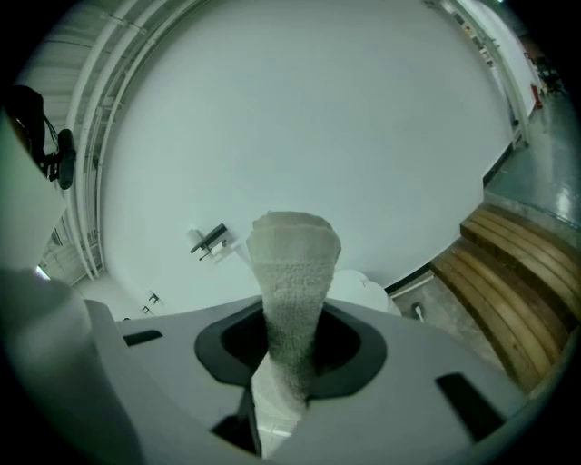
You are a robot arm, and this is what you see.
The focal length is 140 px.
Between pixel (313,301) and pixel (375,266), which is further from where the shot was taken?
pixel (375,266)
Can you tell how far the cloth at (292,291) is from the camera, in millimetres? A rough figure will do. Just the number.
70
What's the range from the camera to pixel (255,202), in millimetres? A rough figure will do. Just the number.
686
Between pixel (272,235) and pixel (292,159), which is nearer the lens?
pixel (272,235)
